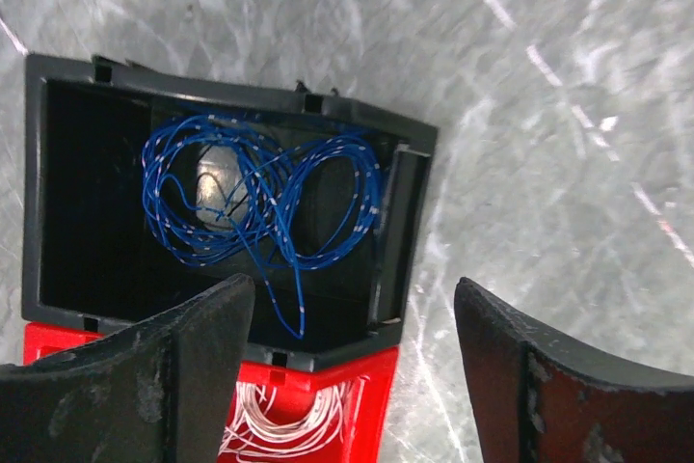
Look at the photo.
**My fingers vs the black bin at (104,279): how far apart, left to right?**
left 136 millimetres

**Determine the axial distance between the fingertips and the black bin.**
39 millimetres

